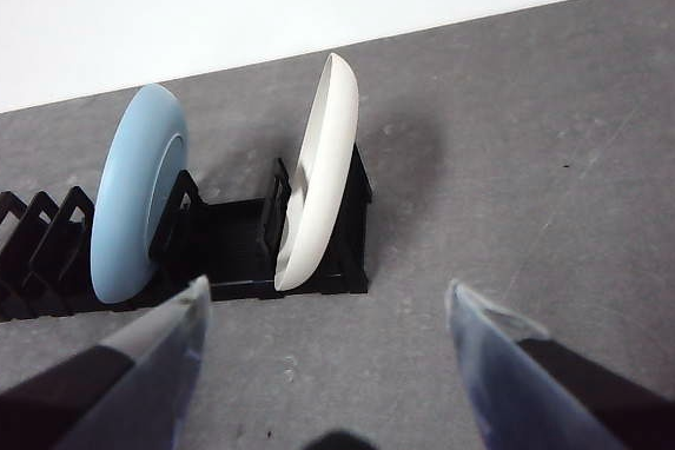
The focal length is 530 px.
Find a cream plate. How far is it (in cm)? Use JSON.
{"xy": [319, 165], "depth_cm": 35.1}
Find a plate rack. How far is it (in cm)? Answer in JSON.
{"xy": [229, 249], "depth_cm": 54.0}
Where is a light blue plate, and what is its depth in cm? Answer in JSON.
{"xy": [139, 190], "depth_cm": 40.5}
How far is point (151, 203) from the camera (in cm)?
43.3
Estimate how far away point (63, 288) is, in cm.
53.3
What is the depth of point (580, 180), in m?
0.479
